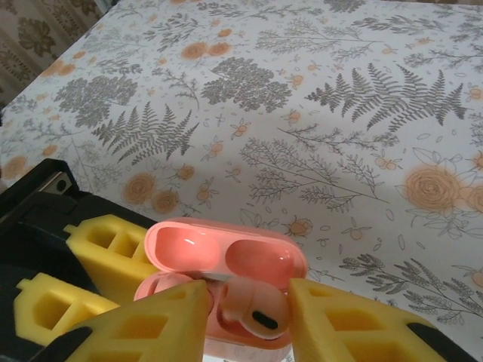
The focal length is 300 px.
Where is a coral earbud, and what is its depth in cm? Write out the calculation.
Position in the image: (252, 303)
Edge pixels: (221, 293), (288, 320)
Span in the image = sqrt((288 - 221)**2 + (320 - 293)**2) = 72 px
Actual span ~ 2.3 cm
Distance from the camera = focal length * actual span / span in the image = 300 * 2.3 / 72 = 9.6 cm
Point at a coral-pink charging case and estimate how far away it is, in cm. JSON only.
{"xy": [182, 245], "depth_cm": 11.1}
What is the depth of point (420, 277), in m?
0.221
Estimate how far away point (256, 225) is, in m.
0.275
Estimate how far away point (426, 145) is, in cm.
27.5
